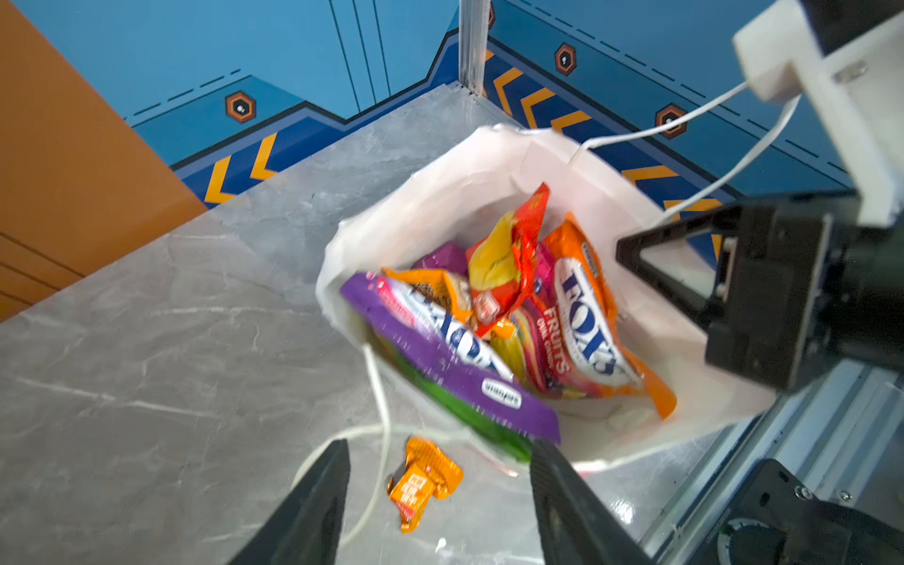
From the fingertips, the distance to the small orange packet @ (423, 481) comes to 284 mm.
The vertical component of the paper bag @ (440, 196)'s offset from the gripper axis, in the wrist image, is 30 mm up.
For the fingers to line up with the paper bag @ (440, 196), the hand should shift 3 mm right.
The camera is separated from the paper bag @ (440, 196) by 248 mm.
